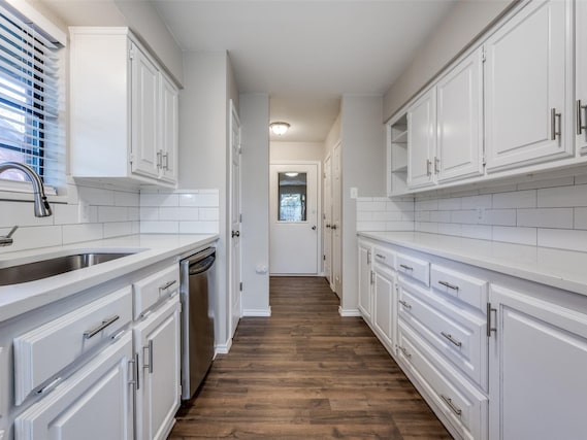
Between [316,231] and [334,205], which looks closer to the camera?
[334,205]

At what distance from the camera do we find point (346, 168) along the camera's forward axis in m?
3.05

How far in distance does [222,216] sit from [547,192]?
6.54 ft

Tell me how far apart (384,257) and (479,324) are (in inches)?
41.9

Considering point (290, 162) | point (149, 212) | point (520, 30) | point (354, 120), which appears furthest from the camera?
point (290, 162)

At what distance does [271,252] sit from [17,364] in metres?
4.54

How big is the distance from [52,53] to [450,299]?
2.35 meters

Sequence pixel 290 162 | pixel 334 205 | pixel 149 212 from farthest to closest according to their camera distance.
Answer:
pixel 290 162 > pixel 334 205 > pixel 149 212

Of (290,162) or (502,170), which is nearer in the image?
(502,170)

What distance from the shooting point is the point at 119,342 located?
3.09 ft

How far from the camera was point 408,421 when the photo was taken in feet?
4.91

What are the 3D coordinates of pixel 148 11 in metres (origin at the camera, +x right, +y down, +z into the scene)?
(-0.86, -1.23, 1.68)

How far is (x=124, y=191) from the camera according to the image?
2001 mm

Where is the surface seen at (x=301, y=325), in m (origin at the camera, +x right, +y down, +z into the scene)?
(0.08, 1.02, 2.79)

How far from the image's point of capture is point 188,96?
2.24 metres

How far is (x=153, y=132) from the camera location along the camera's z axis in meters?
1.82

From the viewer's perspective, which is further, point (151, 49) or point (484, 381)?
point (151, 49)

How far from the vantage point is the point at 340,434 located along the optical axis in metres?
1.41

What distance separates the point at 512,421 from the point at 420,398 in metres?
0.74

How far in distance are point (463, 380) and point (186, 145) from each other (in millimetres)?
2262

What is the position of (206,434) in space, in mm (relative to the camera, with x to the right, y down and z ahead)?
(-424, 1046, 1394)

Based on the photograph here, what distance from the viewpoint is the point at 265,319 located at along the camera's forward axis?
289cm

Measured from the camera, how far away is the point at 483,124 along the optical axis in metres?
1.61
